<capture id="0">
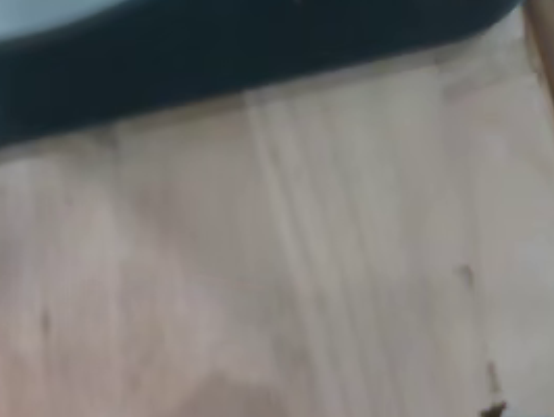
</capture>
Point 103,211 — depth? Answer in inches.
6.9
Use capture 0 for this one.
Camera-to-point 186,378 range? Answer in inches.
6.9
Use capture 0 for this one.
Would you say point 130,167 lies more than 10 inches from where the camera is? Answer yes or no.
No
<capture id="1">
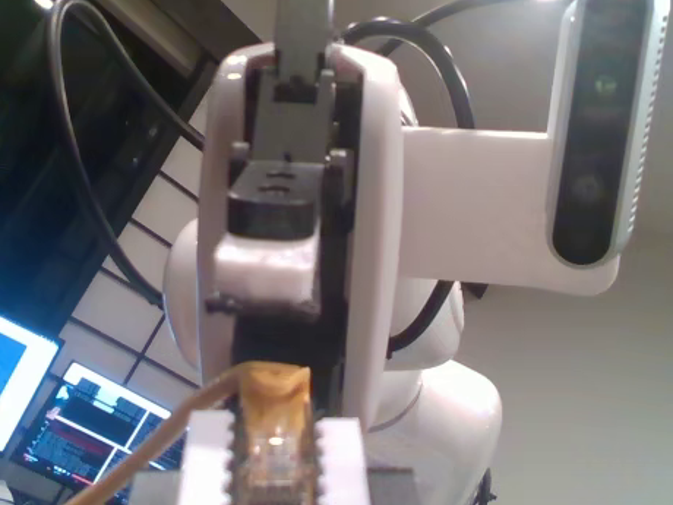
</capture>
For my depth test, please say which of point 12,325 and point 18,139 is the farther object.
point 18,139
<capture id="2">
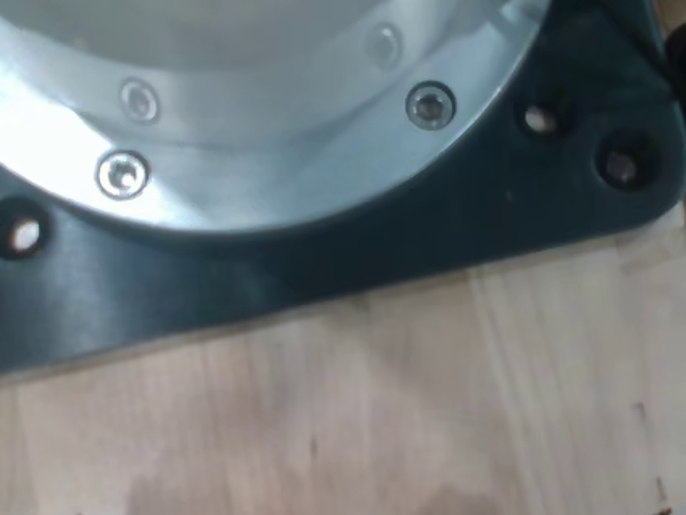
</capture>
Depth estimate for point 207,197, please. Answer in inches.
6.6
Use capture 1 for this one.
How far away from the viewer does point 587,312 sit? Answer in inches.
117.9
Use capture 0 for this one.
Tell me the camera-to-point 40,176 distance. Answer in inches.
6.9
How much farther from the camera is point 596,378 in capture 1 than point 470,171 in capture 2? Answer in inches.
105.4
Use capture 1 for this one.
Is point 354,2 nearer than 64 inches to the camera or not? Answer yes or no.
No
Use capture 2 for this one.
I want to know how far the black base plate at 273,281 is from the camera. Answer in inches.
6.9
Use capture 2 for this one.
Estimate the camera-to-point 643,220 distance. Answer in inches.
6.9
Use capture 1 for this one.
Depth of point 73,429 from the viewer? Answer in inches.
95.2
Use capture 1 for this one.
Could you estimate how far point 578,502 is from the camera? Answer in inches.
104.9
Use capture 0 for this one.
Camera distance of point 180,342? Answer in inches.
6.9
